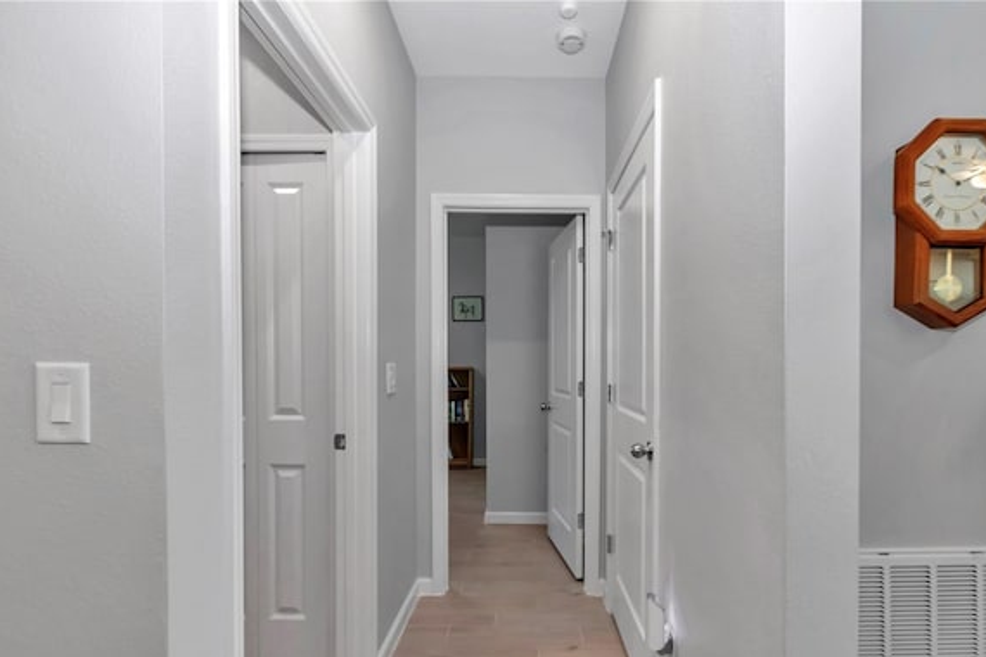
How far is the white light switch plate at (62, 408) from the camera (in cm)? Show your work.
Opposite edges: (62, 361), (62, 443)
True size ≈ 13.0 cm
Size in the image = 443 - 361 = 82 px
Focal length ≈ 650 px
Depth = focal length * true size / size in the image = 650 * 13.0 / 82 = 103.0 cm
